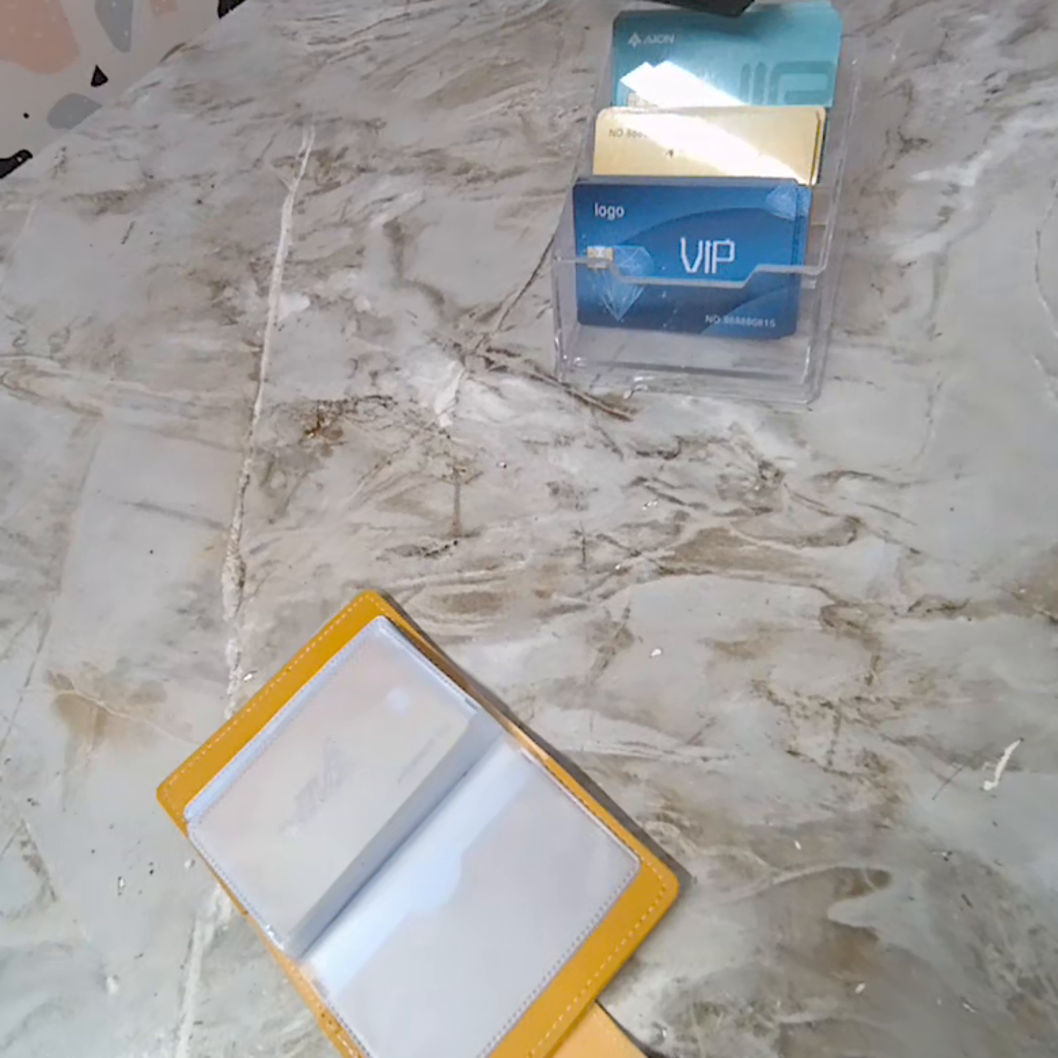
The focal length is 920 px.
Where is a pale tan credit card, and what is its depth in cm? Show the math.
Pixel: (728, 141)
Opposite edges: (594, 136), (821, 146)
Size in pixels = √((821 - 594)² + (146 - 136)²) = 227 px
Real size ≈ 8.7 cm
Depth = focal length × real size / size in pixels = 920 × 8.7 / 227 = 35.3 cm
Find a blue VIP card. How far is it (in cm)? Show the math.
Pixel: (683, 243)
Opposite edges: (578, 257), (804, 259)
Size in pixels = √((804 - 578)² + (259 - 257)²) = 226 px
Real size ≈ 8.7 cm
Depth = focal length × real size / size in pixels = 920 × 8.7 / 226 = 35.4 cm
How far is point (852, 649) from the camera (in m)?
0.301
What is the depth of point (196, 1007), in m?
0.293
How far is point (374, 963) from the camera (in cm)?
27.9
